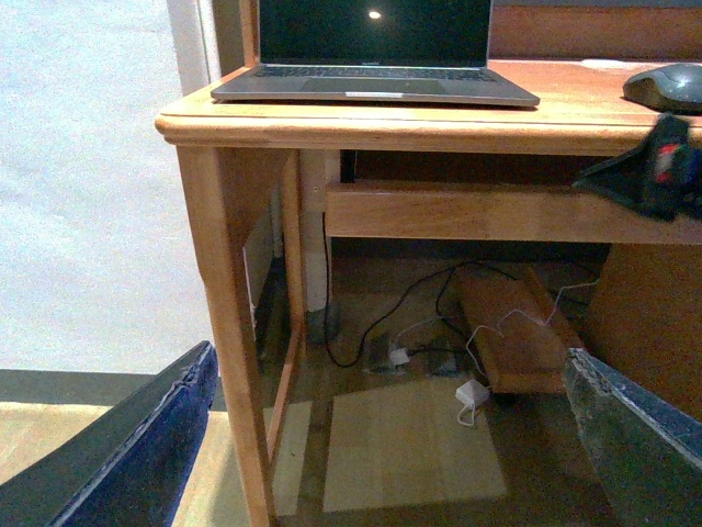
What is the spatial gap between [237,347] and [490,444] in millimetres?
680

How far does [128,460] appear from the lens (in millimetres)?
67

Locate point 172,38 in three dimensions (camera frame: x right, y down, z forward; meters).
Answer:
(-0.245, -0.318, 0.599)

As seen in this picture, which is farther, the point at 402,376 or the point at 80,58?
the point at 402,376

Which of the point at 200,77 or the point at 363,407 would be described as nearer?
the point at 200,77

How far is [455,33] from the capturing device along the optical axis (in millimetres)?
545

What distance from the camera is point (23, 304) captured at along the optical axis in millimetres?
842

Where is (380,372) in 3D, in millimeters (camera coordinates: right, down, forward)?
(76, 263, 1118)

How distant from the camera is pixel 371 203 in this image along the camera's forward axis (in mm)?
386

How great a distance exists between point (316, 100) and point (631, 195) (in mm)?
274

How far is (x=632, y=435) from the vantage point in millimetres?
80

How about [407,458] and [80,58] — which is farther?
[407,458]

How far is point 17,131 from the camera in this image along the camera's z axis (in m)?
0.67

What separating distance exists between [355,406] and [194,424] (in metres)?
0.98

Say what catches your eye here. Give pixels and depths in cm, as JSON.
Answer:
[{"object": "desk leg", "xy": [225, 309], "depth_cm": 48.5}, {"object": "laptop", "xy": [373, 56], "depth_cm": 55.9}, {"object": "wooden desk", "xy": [439, 122], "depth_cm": 35.9}, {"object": "white charger", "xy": [474, 391], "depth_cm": 104.4}, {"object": "wooden rail", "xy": [472, 212], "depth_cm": 38.6}, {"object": "mouse", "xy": [668, 88], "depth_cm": 39.2}]

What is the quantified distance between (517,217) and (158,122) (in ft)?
1.04

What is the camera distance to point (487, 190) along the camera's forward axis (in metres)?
0.38

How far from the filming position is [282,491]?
852 mm
